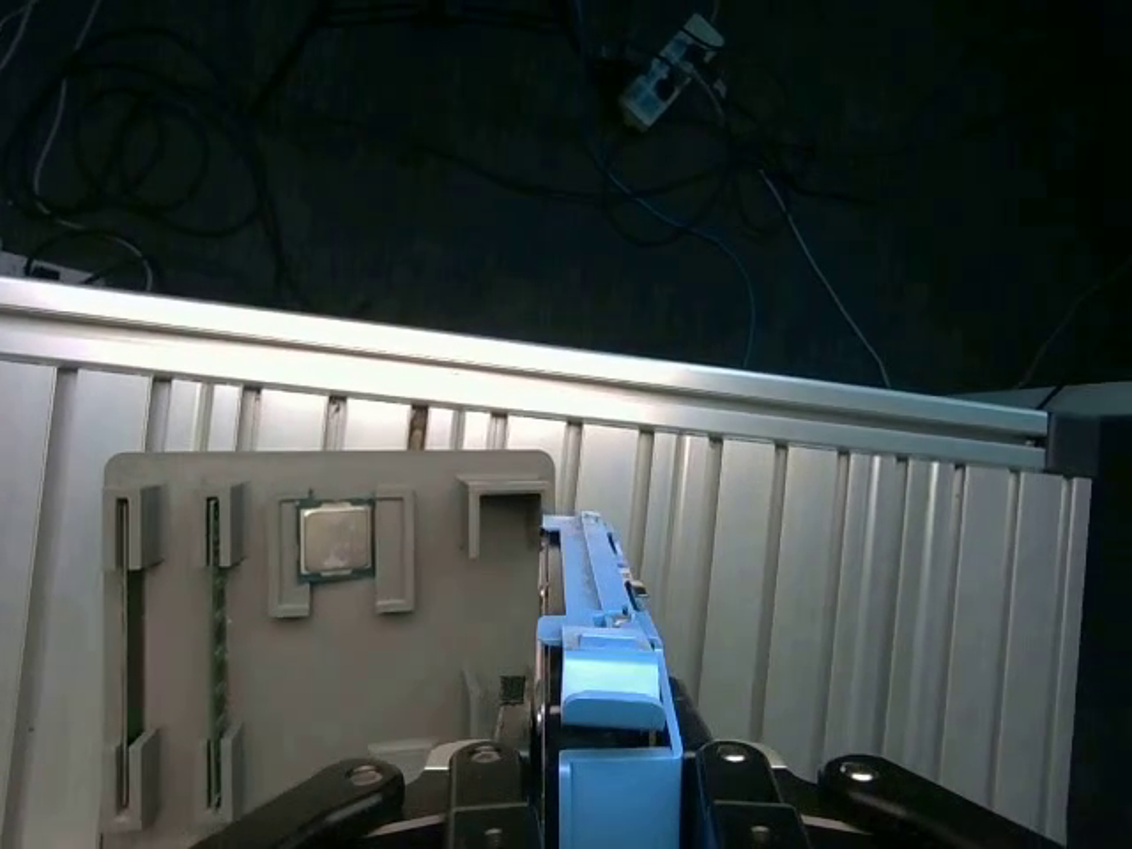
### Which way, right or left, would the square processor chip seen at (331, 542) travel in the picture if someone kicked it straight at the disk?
right

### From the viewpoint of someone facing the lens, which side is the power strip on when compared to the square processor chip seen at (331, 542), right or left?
left

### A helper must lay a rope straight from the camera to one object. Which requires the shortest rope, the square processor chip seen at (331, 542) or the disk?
the disk

